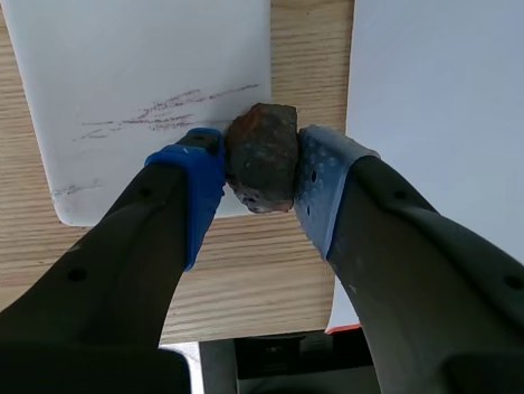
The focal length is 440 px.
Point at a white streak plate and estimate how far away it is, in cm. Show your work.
Pixel: (139, 15)
Edges: (13, 47), (269, 45)
Apparent size = √((269 − 13)² + (47 − 45)²) = 256 px
Real size ≈ 5.8 cm
Distance = focal length × real size / apparent size = 440 × 5.8 / 256 = 10.0 cm
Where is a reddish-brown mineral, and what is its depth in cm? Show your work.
Pixel: (264, 147)
Edges: (225, 158), (297, 158)
Apparent size = 297 − 225 = 72 px
Real size ≈ 2.1 cm
Distance = focal length × real size / apparent size = 440 × 2.1 / 72 = 12.8 cm
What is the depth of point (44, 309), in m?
0.071
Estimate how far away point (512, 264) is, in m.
0.078
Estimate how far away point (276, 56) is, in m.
0.117
